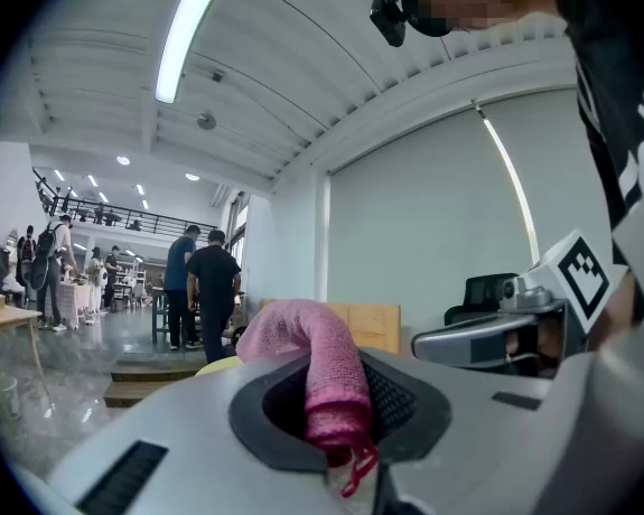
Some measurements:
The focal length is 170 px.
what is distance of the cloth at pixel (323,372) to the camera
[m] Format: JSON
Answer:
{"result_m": 0.065}
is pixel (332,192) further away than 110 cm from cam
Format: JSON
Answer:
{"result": true}
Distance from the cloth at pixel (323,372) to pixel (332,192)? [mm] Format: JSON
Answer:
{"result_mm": 2110}
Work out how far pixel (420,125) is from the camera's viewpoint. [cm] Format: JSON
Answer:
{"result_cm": 124.8}
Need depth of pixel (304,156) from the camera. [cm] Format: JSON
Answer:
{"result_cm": 206.0}
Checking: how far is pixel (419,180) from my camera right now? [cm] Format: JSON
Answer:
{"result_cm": 123.7}
